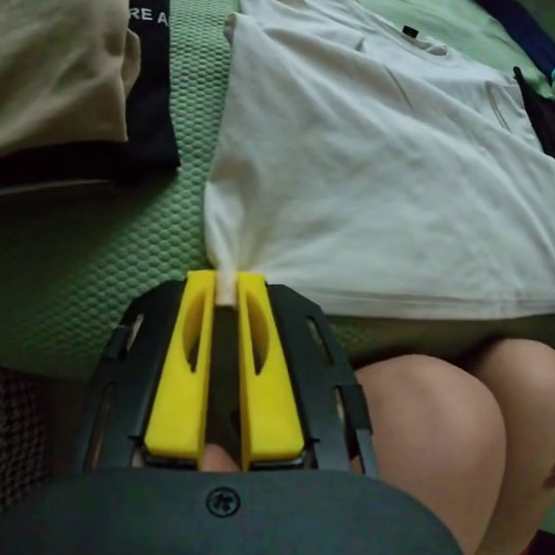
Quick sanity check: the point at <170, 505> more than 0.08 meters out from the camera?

nope

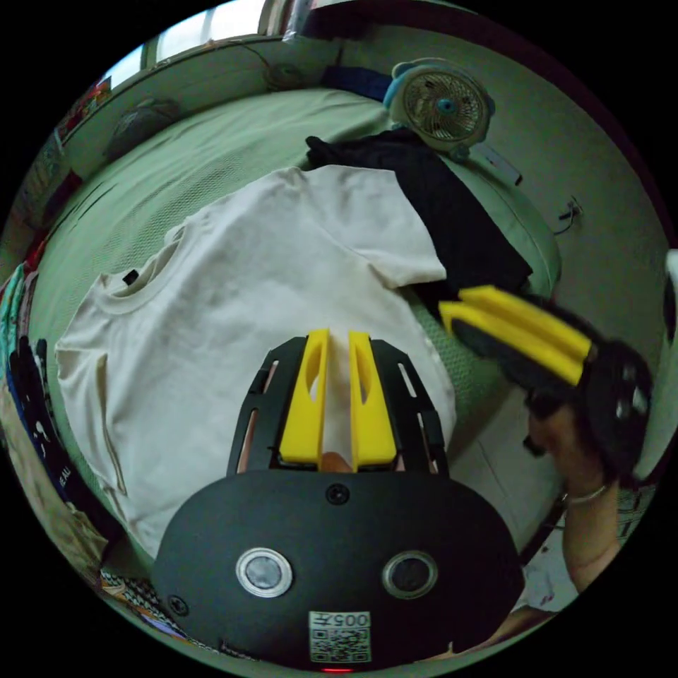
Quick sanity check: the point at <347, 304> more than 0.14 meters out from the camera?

yep

